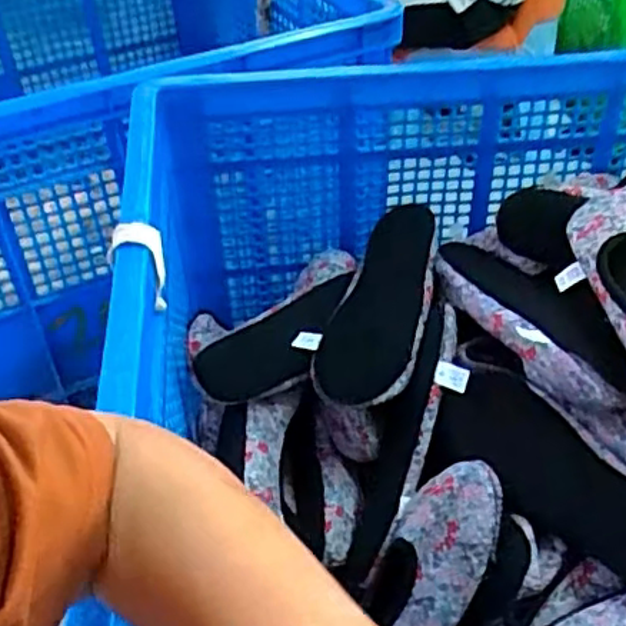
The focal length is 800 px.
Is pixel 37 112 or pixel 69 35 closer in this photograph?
pixel 37 112

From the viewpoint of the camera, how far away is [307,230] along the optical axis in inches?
37.11

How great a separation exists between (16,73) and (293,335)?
2.964 feet

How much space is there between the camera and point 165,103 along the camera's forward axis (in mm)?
822

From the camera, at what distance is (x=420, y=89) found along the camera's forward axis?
0.843 m

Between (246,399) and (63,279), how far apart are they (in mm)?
316

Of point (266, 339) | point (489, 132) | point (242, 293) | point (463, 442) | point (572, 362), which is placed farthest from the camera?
point (242, 293)

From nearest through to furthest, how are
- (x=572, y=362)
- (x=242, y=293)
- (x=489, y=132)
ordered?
1. (x=572, y=362)
2. (x=489, y=132)
3. (x=242, y=293)

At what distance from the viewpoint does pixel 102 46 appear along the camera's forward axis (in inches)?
58.35

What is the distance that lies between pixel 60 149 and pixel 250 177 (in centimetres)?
19.9

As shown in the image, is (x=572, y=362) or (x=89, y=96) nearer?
(x=572, y=362)

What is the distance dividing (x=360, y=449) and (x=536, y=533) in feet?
0.641

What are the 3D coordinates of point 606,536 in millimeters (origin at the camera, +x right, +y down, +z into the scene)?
(241, 183, 641)

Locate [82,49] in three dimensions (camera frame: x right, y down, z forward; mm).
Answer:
(-406, -465, 1460)

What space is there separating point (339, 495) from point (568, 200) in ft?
1.182

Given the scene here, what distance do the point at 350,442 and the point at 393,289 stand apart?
0.159 m

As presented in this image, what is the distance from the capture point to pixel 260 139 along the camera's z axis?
0.865 m

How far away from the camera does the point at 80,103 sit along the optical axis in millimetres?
831

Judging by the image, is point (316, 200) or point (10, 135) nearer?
point (10, 135)

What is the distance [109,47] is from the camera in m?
1.495

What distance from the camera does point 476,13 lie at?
146.7cm

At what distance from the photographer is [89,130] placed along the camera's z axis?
852 millimetres

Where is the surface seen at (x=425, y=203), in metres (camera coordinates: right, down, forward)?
(0.130, -0.126, 0.927)
